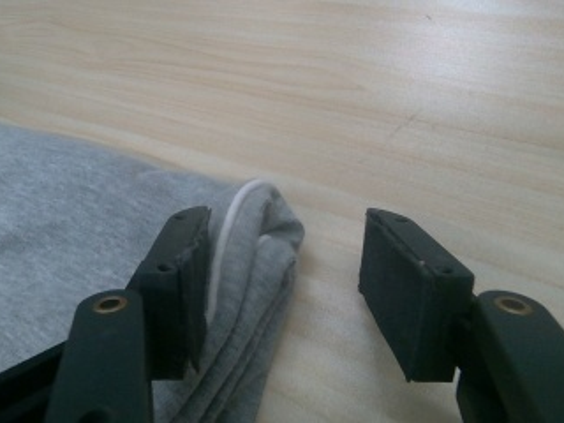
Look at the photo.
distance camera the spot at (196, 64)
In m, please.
Approx. 0.189 m
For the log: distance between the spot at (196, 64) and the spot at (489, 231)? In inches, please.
Approx. 5.9 in
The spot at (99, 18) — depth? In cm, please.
Approx. 23.0 cm
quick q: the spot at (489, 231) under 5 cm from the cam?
No
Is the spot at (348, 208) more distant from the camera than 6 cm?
Yes
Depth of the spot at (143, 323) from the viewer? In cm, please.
Approx. 5.9 cm
